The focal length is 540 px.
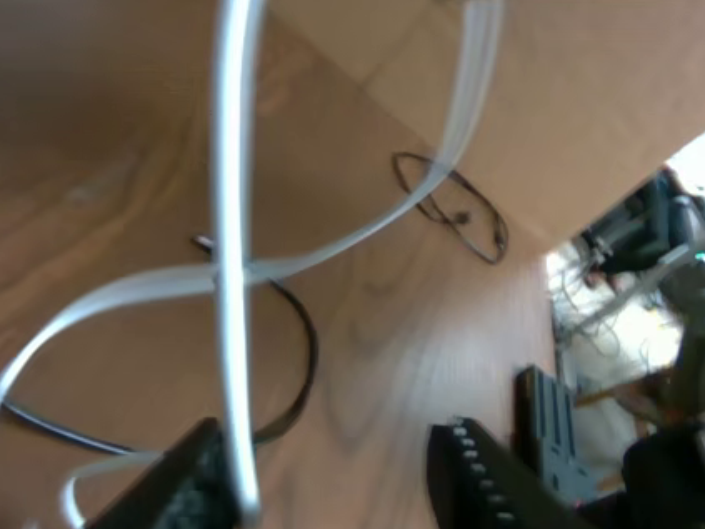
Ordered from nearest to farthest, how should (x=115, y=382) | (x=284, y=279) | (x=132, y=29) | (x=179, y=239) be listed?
(x=115, y=382) → (x=179, y=239) → (x=284, y=279) → (x=132, y=29)

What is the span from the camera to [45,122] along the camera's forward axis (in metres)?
0.397

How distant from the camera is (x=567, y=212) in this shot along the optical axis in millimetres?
854

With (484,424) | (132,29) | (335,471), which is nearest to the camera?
(335,471)

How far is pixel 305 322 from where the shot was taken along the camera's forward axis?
439 millimetres

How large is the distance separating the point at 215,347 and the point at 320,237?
185 mm

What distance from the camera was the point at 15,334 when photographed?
29.3 cm

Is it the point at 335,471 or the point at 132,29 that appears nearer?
the point at 335,471

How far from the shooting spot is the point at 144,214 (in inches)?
15.89

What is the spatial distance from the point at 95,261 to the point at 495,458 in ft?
1.101

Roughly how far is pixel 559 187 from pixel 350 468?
612mm

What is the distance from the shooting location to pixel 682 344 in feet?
6.586

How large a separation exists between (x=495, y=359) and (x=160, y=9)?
54.0cm

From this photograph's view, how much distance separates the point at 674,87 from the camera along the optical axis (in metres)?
0.727

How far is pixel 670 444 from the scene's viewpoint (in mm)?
361

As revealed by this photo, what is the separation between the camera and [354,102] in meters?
0.773

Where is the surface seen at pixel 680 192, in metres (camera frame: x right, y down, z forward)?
(1.750, -0.383, 2.904)

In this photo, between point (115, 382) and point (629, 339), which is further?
point (629, 339)

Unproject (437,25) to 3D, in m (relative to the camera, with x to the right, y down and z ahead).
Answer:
(0.118, -0.333, 0.754)

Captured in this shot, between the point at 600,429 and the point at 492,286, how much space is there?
76.53 inches

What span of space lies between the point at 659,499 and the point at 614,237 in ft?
11.247

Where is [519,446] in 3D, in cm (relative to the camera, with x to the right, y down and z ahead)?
(15.8, 17.3, 51.9)

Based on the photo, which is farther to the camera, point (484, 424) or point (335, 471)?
point (484, 424)
